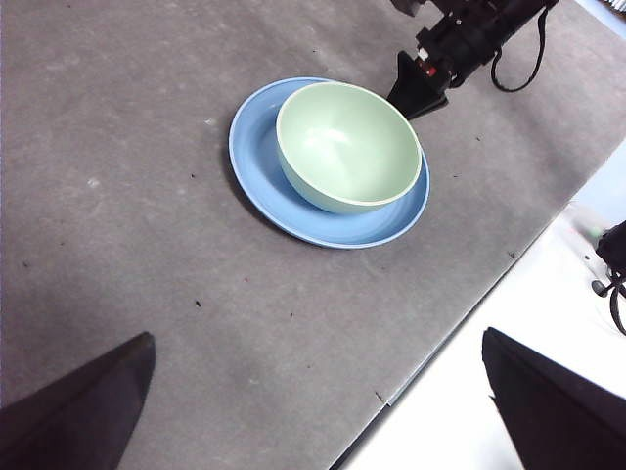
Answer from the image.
moving the bowl near (347, 147) right: does that increase its distance from the gripper? Return JSON. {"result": true}
Looking at this image, would you say the plate near (256, 163) sits more than 10 cm from the gripper's fingertips in a direct line? Return JSON. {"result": true}
Does a 20 cm forward stroke of the gripper leave the fingertips short of the bowl near (347, 147)? Return JSON. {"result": true}
